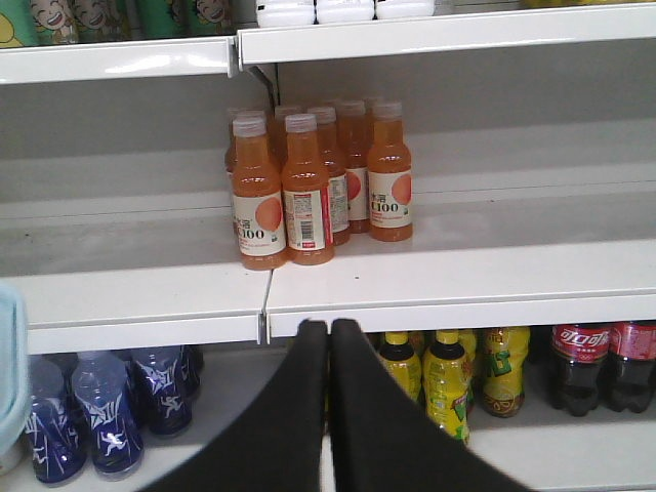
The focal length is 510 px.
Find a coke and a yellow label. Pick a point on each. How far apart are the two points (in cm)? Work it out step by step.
Coke: pixel (579, 345), depth ≈ 75.4 cm
Yellow label: pixel (445, 376), depth ≈ 68.9 cm
Gap in the image plane ≈ 21.5 cm
Depth gap = 75.4 - 68.9 = 6.5 cm
Total distance = sqrt(gap in the image plane^2 + depth gap^2) = sqrt(21.5^2 + 6.5^2) = 22.5 cm
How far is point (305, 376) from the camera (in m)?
0.09
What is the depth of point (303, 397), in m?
0.08
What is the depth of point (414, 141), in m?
0.86
